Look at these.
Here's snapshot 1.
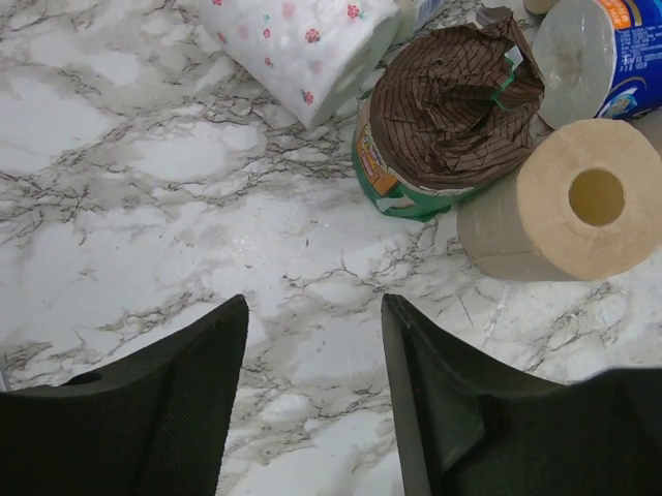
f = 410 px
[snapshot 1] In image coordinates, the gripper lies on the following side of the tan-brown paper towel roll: left.
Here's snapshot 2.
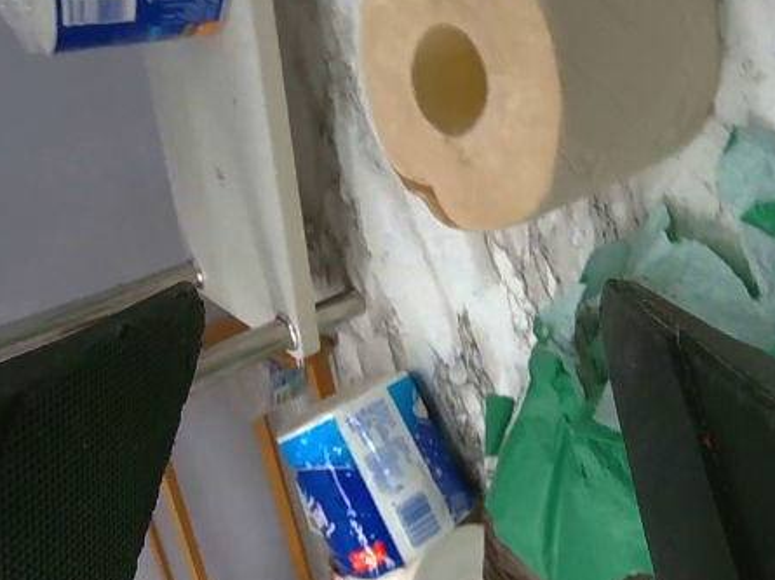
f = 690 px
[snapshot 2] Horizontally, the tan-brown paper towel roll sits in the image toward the right.
